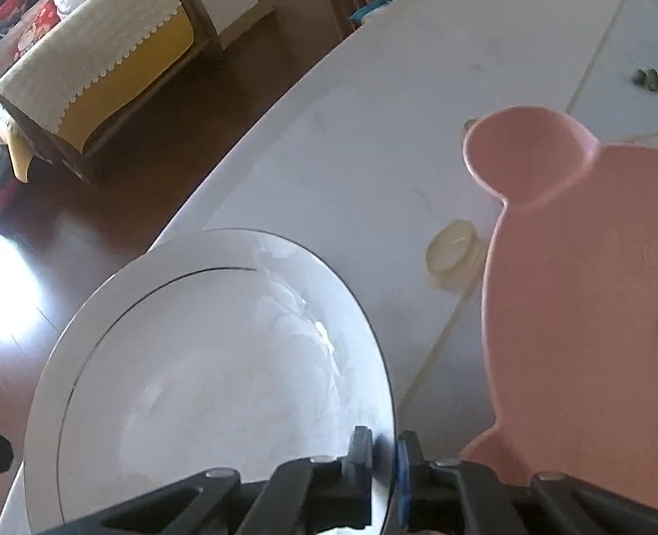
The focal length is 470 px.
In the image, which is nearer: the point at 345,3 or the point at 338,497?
the point at 338,497

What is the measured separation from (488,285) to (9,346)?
175.5cm

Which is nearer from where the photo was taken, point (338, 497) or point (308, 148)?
point (338, 497)

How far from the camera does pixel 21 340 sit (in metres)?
1.41

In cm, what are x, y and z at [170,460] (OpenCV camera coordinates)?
(-7.1, 8.1, 18.6)

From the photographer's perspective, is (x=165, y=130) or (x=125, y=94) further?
(x=165, y=130)

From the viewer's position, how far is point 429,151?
0.908ft

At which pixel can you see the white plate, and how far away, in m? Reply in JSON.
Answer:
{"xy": [217, 366], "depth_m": 0.199}

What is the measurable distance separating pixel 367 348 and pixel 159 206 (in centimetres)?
146.7

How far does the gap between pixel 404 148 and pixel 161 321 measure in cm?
17.3

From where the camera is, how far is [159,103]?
1840 mm

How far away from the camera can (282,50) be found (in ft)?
5.92

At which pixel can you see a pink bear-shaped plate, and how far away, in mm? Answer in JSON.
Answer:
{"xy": [650, 328], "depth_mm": 183}

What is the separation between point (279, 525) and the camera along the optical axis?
0.07 metres

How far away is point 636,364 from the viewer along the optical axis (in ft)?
0.58

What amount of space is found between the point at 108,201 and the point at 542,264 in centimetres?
168.9

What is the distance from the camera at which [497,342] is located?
0.572 feet

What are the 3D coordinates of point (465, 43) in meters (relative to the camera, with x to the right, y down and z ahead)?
(0.100, -0.178, 0.330)

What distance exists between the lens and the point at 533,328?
0.19 metres
